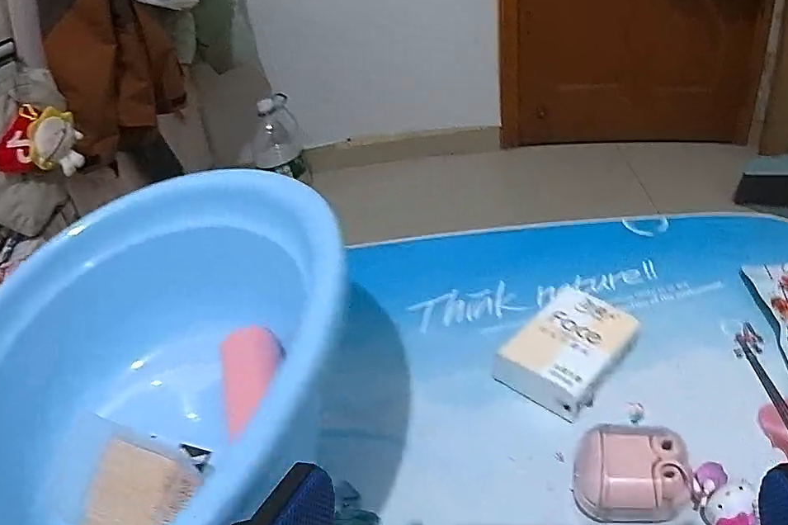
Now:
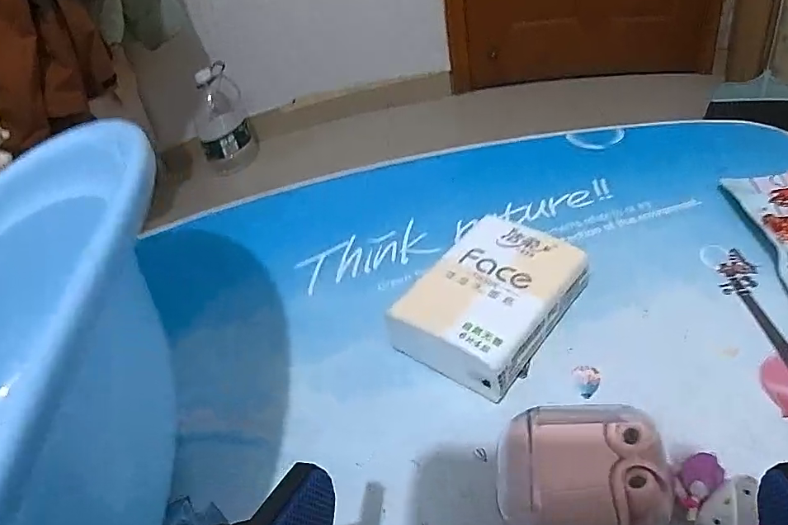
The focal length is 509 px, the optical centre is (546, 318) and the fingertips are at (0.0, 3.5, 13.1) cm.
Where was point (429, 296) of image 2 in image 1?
[528, 343]
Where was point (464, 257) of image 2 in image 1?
[551, 317]
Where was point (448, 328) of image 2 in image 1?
[542, 367]
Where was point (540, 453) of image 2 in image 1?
[604, 452]
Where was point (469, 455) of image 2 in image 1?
[551, 456]
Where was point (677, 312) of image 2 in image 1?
[701, 367]
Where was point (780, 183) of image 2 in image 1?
out of view
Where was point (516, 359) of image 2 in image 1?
[587, 393]
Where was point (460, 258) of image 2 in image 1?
[549, 318]
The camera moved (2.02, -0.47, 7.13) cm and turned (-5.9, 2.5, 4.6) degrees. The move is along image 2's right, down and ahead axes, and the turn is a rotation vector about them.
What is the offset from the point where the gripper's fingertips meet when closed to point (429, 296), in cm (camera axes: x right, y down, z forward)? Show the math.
In image 1: (528, 343)
Lens distortion: small
Corrected for the turn = (528, 343) rotated by (5.9, -2.5, -4.6) degrees = (506, 293)
Disparity in x = 506 − 429 = 77 px
Pixels from centre = 506 − 546 = -40 px
Depth = (focal length × move right − pixels from centre × move ahead) ÷ disparity = (509 × 2.02 − (-40) × 7.13) ÷ 77 = (1028.18 − (-285.2)) ÷ 77 = 1313.38 ÷ 77 = 17.1 cm
Right of the camera = (x − centre x) × depth ÷ focal length = (429 − 546) × 17.1 ÷ 509 = -3.9 cm
Down from the camera = (y − centre y) × depth ÷ focal length = (296 − 318) × 17.1 ÷ 509 = -0.7 cm
Offset = (right, down, depth) − fingertips = (-3.9, -0.7, 17.1) − (0.0, 3.5, 13.1) = (-3.9, -4.2, 4.0) cm
Between the fingers? no
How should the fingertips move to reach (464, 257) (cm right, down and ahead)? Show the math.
In image 1: (551, 317)
Lens distortion: small
Corrected for the turn = (551, 317) rotated by (5.9, -2.5, -4.6) degrees = (527, 265)
Disparity in x = 527 − 464 = 63 px
Pixels from centre = 527 − 546 = -19 px
Depth = (focal length × move right − pixels from centre × move ahead) ÷ disparity = (509 × 2.02 − (-19) × 7.13) ÷ 63 = (1028.18 − (-135.47)) ÷ 63 = 1163.65 ÷ 63 = 18.5 cm
Right of the camera = (x − centre x) × depth ÷ focal length = (464 − 546) × 18.5 ÷ 509 = -3.0 cm
Down from the camera = (y − centre y) × depth ÷ focal length = (257 − 318) × 18.5 ÷ 509 = -2.2 cm
Offset = (right, down, depth) − fingertips = (-3.0, -2.2, 18.5) − (0.0, 3.5, 13.1) = (-3.0, -5.7, 5.4) cm
Between the fingers? no
